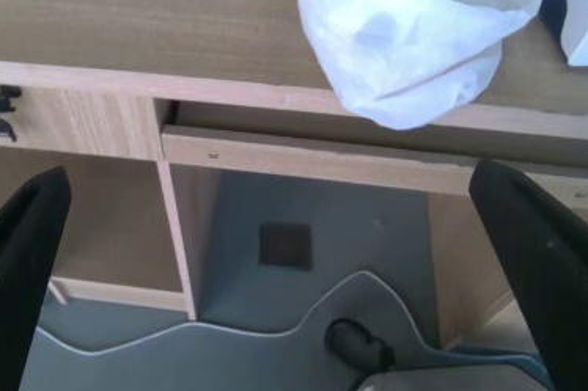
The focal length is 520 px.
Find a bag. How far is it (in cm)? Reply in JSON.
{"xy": [406, 29], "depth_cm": 33.8}
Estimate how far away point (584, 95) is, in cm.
40.7
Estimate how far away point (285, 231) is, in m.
1.088
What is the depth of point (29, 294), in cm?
10.5
